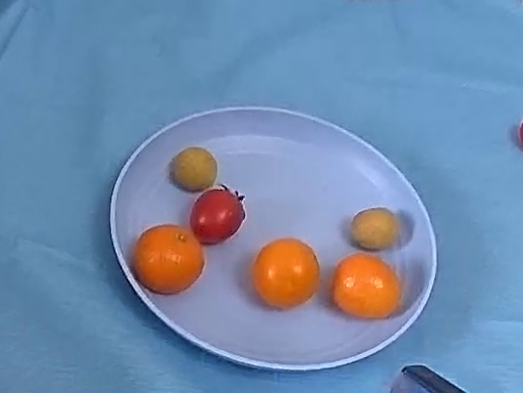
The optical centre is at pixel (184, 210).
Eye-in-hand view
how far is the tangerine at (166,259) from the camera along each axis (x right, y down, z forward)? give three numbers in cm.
[0.3, 3.4, 39.2]
